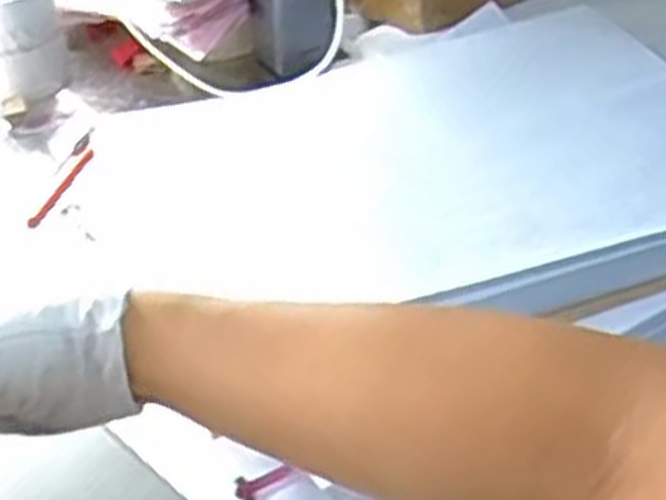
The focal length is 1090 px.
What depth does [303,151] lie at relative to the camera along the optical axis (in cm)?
74.4

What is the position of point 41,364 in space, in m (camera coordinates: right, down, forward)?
(-0.115, 0.045, 0.431)

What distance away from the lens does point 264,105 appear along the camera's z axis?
774 mm

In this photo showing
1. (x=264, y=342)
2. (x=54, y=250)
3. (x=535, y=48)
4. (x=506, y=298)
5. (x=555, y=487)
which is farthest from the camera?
(x=535, y=48)

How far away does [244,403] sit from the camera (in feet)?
1.334

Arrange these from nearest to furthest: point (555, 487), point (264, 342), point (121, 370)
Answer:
point (555, 487), point (264, 342), point (121, 370)

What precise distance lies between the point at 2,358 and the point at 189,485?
0.148m

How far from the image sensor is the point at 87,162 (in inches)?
29.39

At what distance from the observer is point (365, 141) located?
0.736 meters

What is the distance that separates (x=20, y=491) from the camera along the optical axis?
0.567m

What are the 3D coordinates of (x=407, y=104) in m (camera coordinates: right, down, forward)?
(0.052, -0.102, 0.756)

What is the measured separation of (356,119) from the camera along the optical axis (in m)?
0.747

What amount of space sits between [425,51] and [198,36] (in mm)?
179

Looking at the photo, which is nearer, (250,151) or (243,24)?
(250,151)

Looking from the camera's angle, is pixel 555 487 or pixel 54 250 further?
pixel 54 250

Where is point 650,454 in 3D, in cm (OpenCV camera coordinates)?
(9.2, 5.9, 32.2)

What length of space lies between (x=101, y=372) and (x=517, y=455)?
175 millimetres

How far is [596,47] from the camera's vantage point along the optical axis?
0.786 meters

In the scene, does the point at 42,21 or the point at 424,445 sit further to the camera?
the point at 42,21

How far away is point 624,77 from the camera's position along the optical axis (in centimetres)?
75.1

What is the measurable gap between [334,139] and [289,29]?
14.3cm

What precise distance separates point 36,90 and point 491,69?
35.1cm

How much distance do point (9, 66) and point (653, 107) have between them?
48.3 cm
